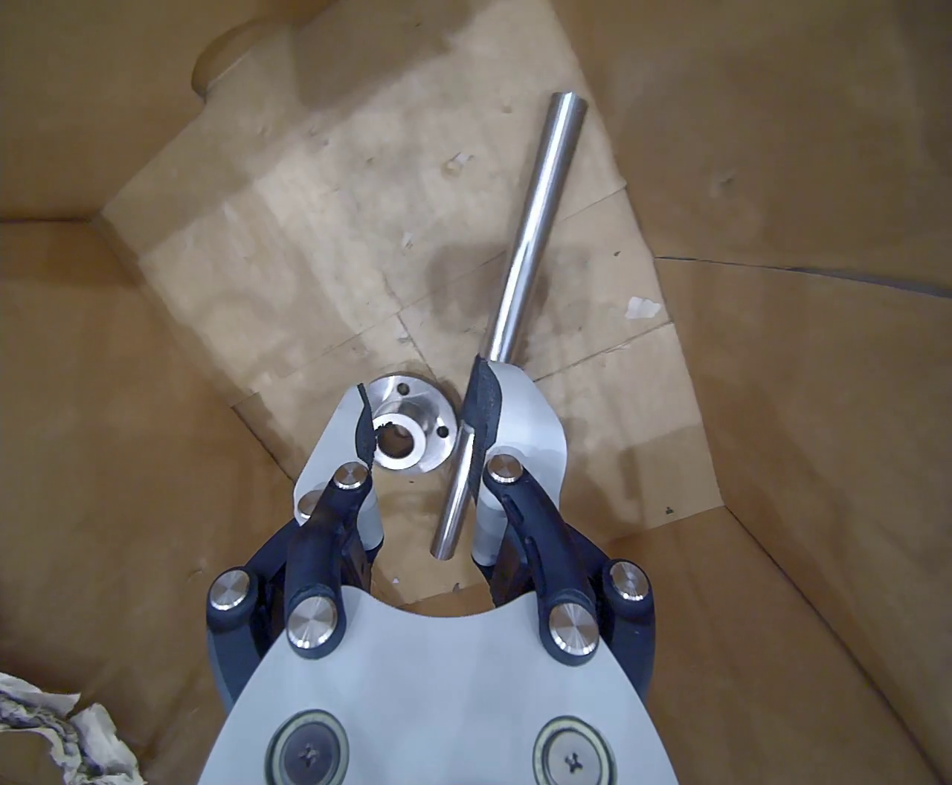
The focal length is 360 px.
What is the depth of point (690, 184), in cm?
9.6
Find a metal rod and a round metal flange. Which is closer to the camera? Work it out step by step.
Metal rod: at (567, 110), depth ≈ 12.0 cm
Round metal flange: at (414, 421), depth ≈ 16.6 cm
Compare the depths: 12.0 < 16.6
Closer to the camera: metal rod
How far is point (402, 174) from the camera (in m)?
0.14
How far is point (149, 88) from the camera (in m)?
0.12
